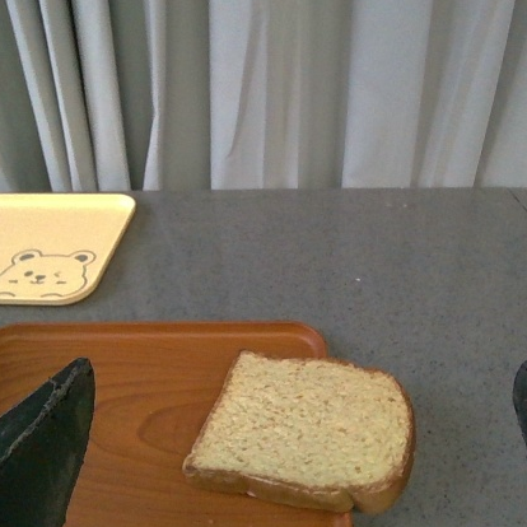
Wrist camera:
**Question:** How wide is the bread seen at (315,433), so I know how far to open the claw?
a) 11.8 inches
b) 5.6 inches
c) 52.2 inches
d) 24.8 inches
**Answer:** b

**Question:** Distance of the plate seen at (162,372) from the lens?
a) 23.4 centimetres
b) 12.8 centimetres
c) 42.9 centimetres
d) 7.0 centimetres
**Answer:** c

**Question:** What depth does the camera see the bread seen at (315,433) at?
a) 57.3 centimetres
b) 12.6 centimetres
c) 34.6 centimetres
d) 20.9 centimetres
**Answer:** c

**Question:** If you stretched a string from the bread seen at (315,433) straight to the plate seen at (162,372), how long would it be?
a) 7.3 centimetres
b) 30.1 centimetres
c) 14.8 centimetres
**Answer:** c

